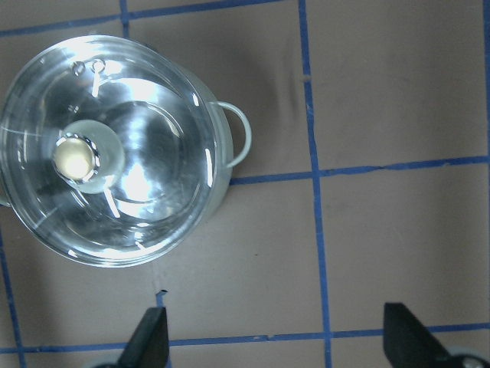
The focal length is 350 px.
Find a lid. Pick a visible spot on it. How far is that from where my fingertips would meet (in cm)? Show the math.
Where the fingertips would meet: pixel (273, 314), depth ≈ 16.0 cm
Lid: pixel (108, 153), depth ≈ 32.9 cm
Forward = object depth - fingertip depth = 32.9 - 16.0 = 16.9 cm
Right of the fingertips ≈ -14.2 cm
Down from the fingertips ≈ -8.6 cm
Total distance = √(forward² + right² + down²) = √(16.9² + (-14.2)² + (-8.6)²) = 23.7 cm
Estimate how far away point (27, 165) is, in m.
0.398
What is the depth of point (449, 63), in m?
0.462
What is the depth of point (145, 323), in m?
0.131
